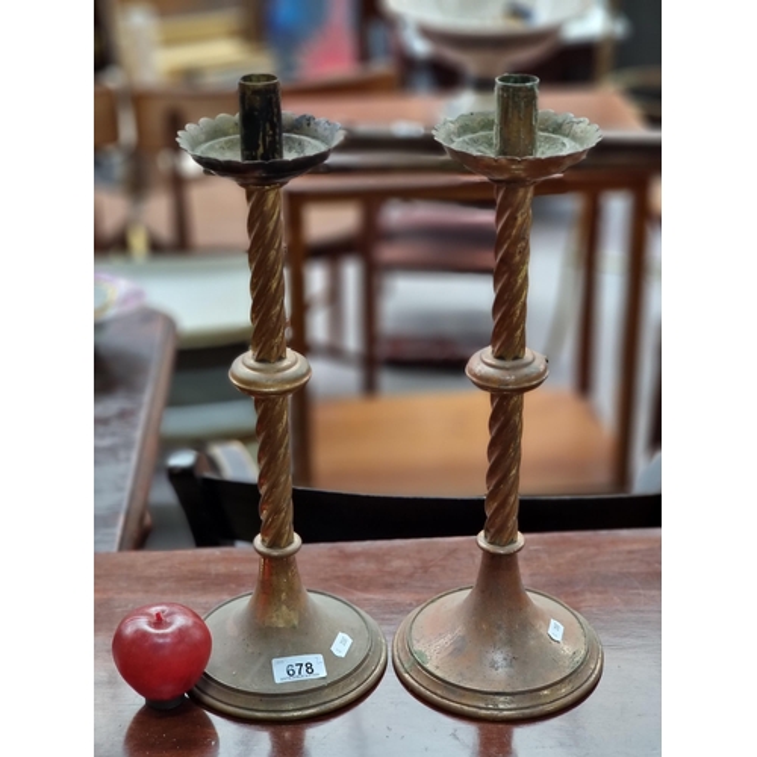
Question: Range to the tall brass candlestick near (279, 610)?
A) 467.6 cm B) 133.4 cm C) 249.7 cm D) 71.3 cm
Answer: B

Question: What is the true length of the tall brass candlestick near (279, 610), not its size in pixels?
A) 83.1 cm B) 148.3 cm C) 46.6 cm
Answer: C

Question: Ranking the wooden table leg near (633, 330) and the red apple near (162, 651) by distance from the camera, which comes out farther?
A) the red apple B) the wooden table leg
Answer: B

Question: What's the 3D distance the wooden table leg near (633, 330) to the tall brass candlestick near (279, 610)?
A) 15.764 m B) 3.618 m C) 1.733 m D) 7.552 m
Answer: C

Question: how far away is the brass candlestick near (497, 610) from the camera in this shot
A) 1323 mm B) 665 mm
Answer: A

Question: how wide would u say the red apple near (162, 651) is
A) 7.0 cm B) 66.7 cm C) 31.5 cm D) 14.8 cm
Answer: A

